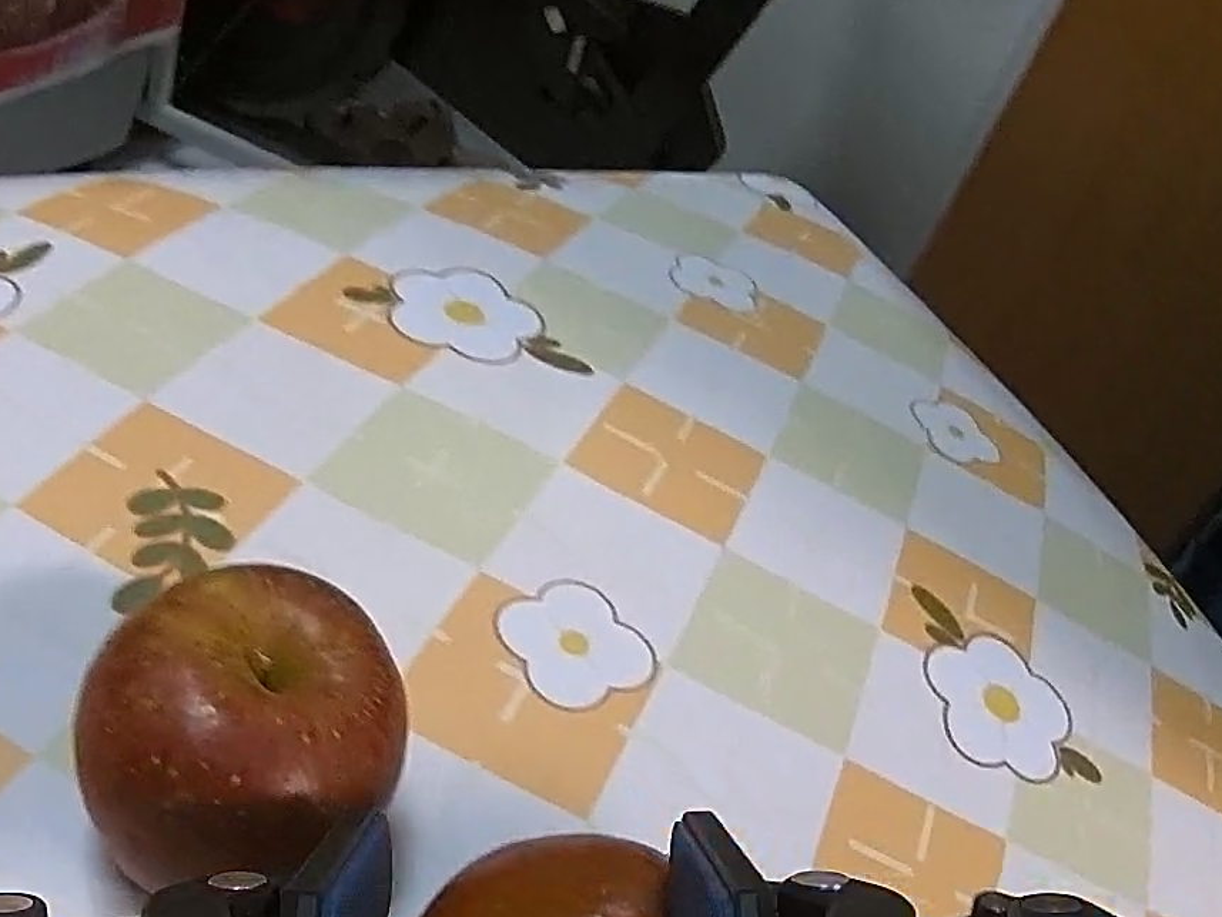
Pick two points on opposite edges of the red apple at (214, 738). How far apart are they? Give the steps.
Actual span ≈ 6.2 cm
Edges: (95, 823), (374, 626)
Span in the image = √((374 - 95)² + (823 - 626)²) = 342 px
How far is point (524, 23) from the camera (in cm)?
101.7
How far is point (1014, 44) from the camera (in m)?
1.06
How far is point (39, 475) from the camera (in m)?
0.26
